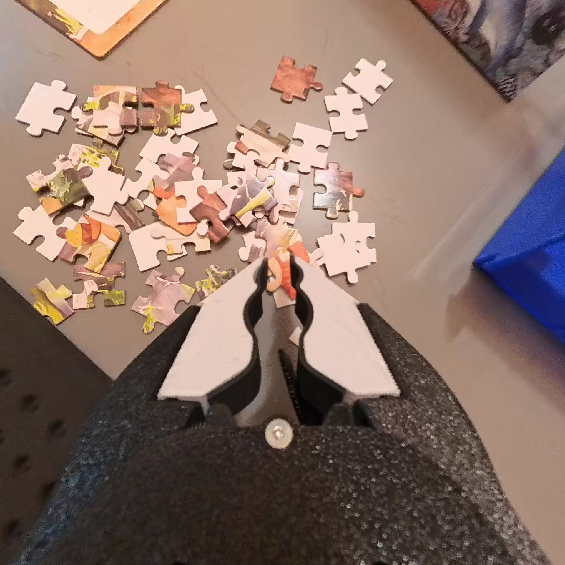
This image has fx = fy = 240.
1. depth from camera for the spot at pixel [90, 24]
194 millimetres
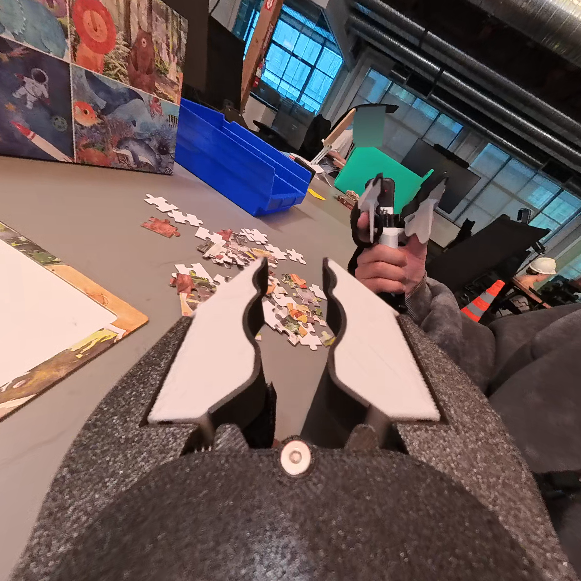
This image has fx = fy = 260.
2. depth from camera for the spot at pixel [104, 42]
325 millimetres
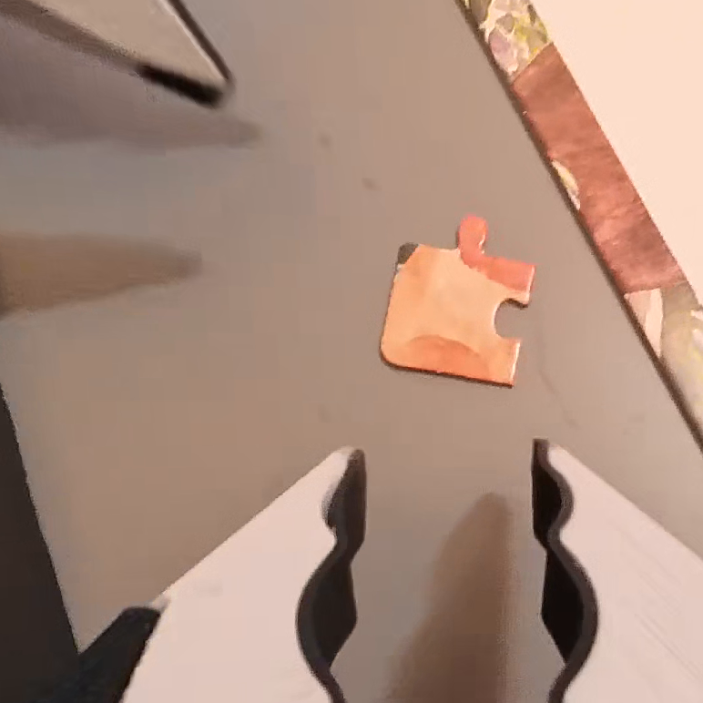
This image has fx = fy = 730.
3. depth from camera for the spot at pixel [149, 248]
208 millimetres
